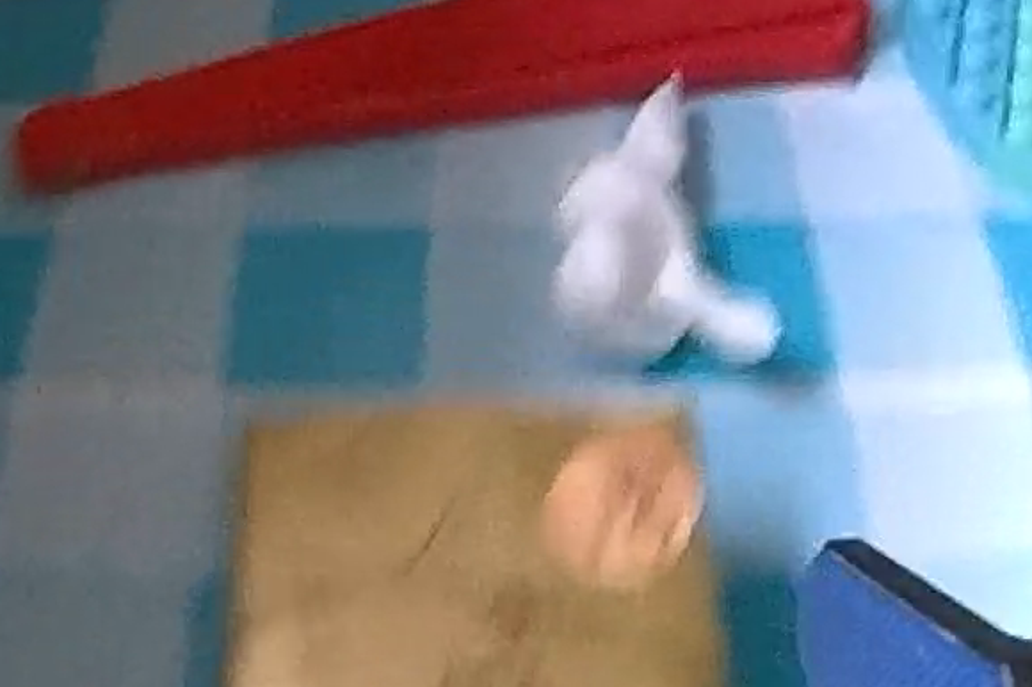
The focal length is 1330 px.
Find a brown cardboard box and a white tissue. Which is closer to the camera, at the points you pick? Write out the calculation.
Brown cardboard box: at (479, 627), depth ≈ 24.1 cm
White tissue: at (637, 289), depth ≈ 33.2 cm
Depths: 24.1 < 33.2
Closer to the camera: brown cardboard box
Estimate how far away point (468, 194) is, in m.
0.398
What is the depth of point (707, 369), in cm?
35.0
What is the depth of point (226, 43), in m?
0.446
